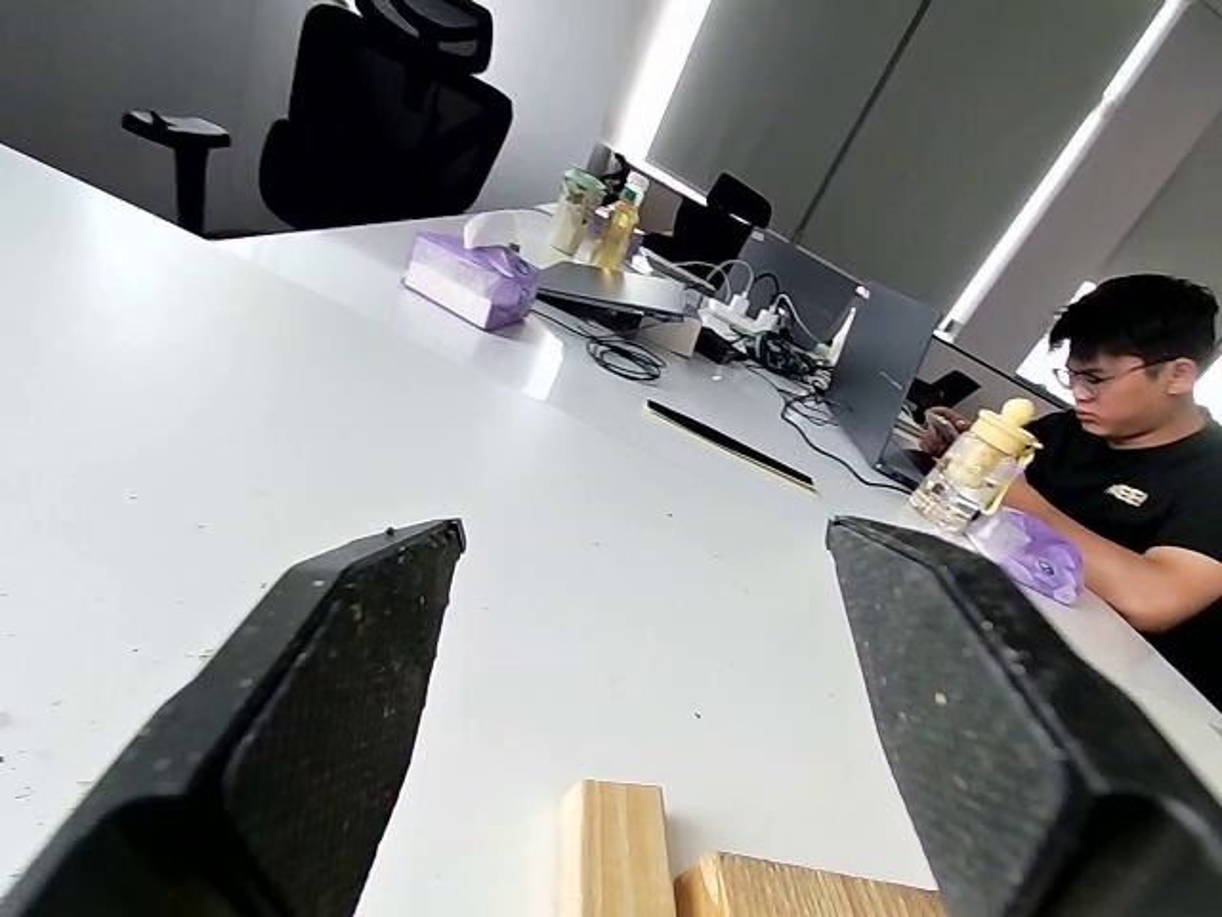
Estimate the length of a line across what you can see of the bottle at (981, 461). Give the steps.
True size ≈ 8.2 cm
Edges: (955, 442), (1008, 482)
Size in pixels = √((1008 − 955)² + (482 − 442)²) = 66 px
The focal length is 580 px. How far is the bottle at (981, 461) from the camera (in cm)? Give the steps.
Depth = focal length × true size / size in pixels = 580 × 8.2 / 66 = 72.1 cm
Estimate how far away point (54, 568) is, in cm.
19.5
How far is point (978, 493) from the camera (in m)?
0.756
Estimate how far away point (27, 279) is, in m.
0.307
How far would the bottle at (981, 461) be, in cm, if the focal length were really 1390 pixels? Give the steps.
Depth = focal length × true size / size in pixels = 1390 × 8.2 / 66 = 172.7 cm
